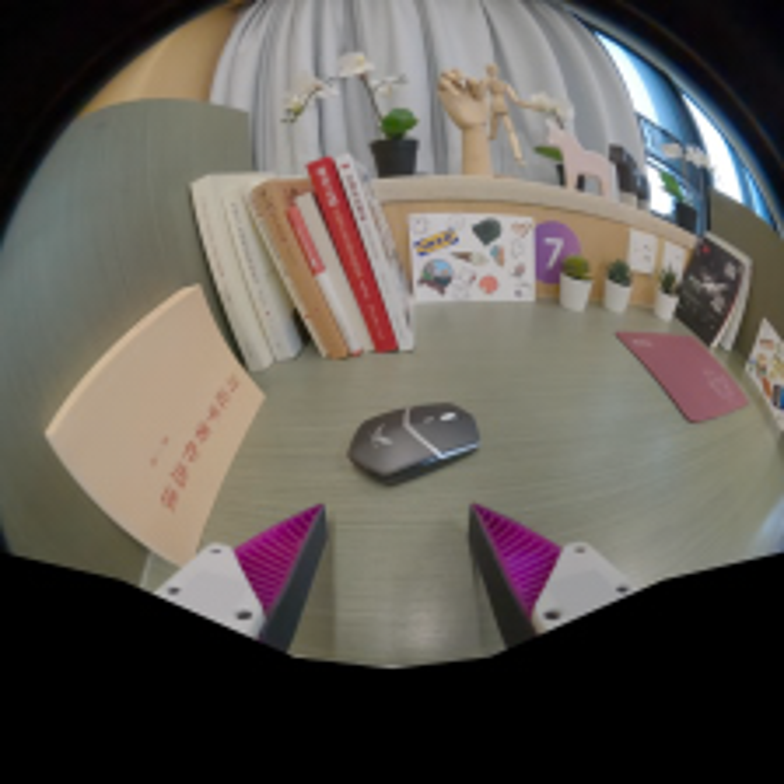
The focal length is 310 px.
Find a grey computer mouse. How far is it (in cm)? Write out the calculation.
Pixel: (414, 439)
Edges: (353, 460), (472, 421)
Span in pixels = √((472 − 353)² + (460 − 421)²) = 125 px
Real span ≈ 10.0 cm
Depth = focal length × real span ÷ span in pixels = 310 × 10.0 ÷ 125 = 24.8 cm
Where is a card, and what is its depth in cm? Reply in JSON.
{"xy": [474, 253], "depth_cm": 45.0}
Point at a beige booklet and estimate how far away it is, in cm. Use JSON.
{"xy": [159, 414], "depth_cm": 18.8}
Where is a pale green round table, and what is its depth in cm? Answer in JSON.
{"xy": [526, 449], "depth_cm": 24.0}
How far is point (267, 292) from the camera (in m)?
0.334
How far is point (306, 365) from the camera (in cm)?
37.9
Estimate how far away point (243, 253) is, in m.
0.301
